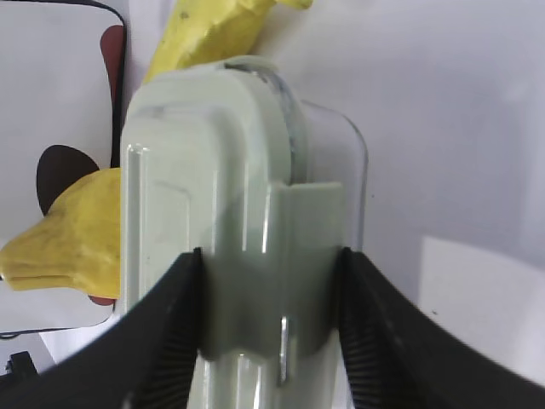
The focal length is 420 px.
Tell me which of point (385,98) and the sage-green lid at pixel (213,196) is more distant from the lens.
(1) point (385,98)
(2) the sage-green lid at pixel (213,196)
1
Can you tell how far point (20,258) is from the camera?
(1) 8.2 inches
(2) 17.3 inches
(3) 11.9 inches
(4) 25.1 inches
1
Can you tell how far point (142,220) is from the camera?
(1) 5.5 inches
(2) 3.3 inches
1
In the actual world, point (51,342) is how far from the sage-green lid at pixel (213,196)?
(1) 19.6 inches
(2) 12.3 inches
(3) 31.2 inches
(4) 49.5 inches
1
quick q: point (378,139) under 3.9 inches from the cam?
(1) No
(2) Yes
1
Let me know the depth of point (331,243).
(1) 4.0 inches
(2) 6.7 inches
1
What's the depth to point (51,342)?
(1) 9.1 inches
(2) 13.3 inches
(3) 28.8 inches
(4) 19.6 inches
4
